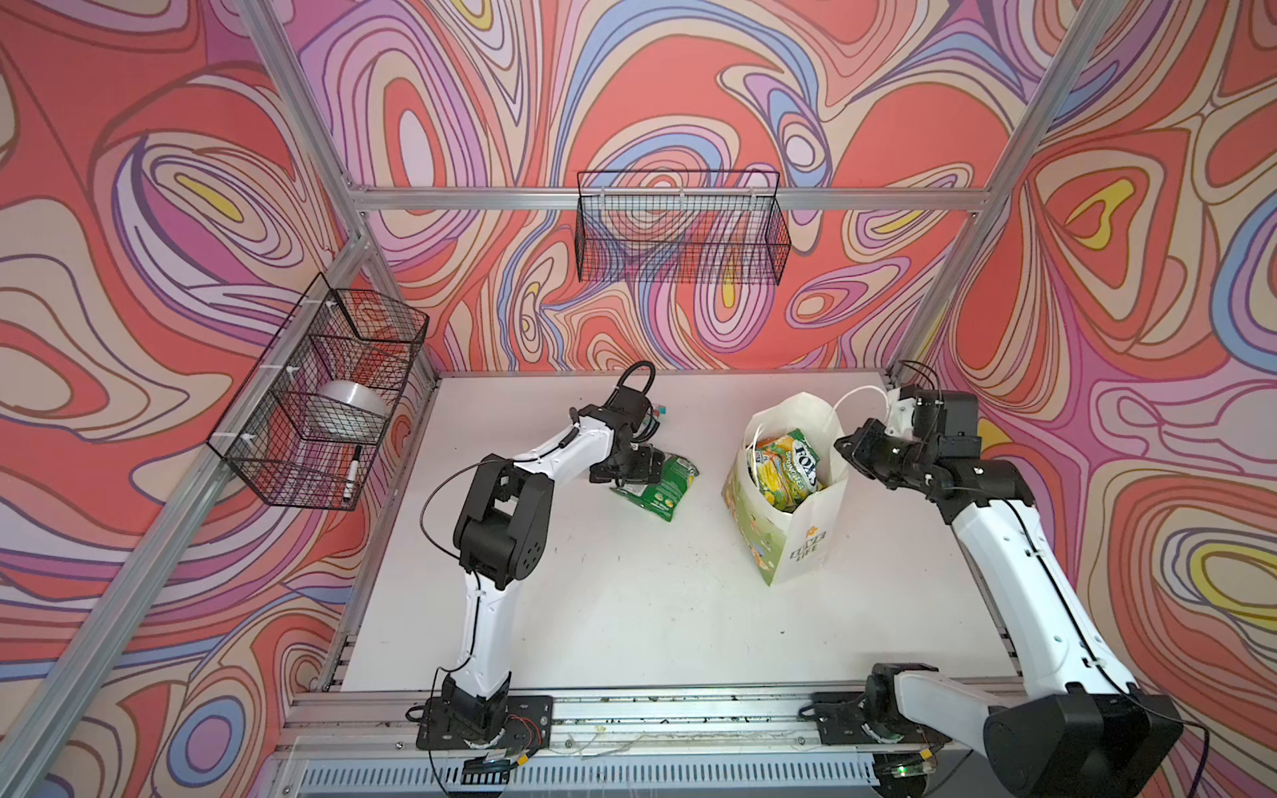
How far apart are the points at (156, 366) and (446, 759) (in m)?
0.642
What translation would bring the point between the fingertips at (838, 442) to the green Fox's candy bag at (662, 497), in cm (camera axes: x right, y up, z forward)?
-27.7, -11.8, 18.3
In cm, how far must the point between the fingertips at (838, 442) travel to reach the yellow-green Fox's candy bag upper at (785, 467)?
9.5
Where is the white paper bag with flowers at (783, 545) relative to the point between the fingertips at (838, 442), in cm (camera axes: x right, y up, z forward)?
-9.6, -16.0, -2.5
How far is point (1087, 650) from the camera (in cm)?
40.8
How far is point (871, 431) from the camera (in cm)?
68.4
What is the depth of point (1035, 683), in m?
0.416
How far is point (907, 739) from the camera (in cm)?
72.9
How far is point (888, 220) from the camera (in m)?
0.984
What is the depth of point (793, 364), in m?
1.275
